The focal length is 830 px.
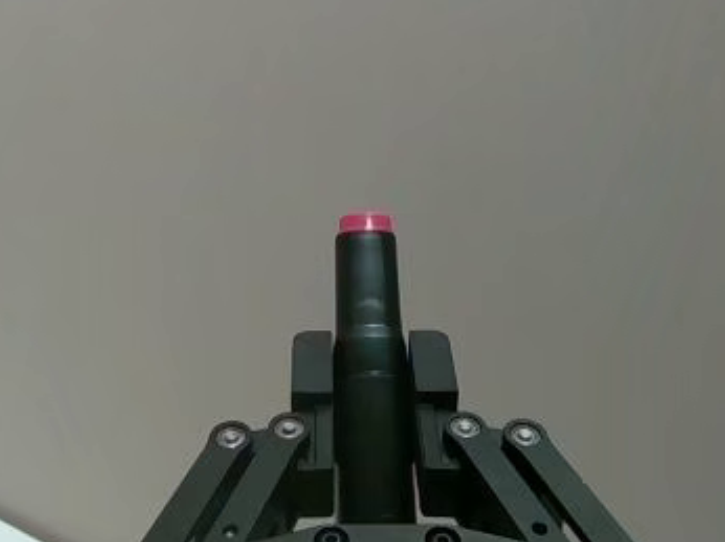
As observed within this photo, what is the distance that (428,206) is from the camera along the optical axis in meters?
0.312

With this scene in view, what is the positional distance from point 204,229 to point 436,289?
10.2cm

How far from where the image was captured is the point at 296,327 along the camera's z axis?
0.347 meters

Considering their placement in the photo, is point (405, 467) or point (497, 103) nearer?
point (405, 467)

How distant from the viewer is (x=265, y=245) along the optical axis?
1.118ft

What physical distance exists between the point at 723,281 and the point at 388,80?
0.444 feet

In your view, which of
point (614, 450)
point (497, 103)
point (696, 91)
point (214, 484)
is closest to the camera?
point (214, 484)

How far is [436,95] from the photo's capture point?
29.8cm

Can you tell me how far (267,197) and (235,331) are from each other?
6.3 centimetres

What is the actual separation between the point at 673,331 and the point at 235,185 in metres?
0.175

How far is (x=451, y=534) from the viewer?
11.7 centimetres

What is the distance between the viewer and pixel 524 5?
0.278m

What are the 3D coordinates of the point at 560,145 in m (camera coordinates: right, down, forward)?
(0.069, -0.044, 0.289)

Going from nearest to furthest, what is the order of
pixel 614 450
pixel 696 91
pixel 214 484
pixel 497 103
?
pixel 214 484
pixel 696 91
pixel 497 103
pixel 614 450

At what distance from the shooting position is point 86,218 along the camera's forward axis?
36.8 centimetres

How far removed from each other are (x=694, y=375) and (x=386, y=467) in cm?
18.8

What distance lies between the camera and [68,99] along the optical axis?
13.84 inches

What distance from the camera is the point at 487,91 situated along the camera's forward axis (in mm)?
291

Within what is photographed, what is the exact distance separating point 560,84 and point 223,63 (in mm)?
132

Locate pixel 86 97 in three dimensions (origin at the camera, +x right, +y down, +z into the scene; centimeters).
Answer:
(-12.1, -7.6, 34.8)

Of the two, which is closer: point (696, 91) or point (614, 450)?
point (696, 91)

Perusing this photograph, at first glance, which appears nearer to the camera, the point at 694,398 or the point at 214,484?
the point at 214,484

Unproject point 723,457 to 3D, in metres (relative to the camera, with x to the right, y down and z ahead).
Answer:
(0.127, 0.065, 0.305)
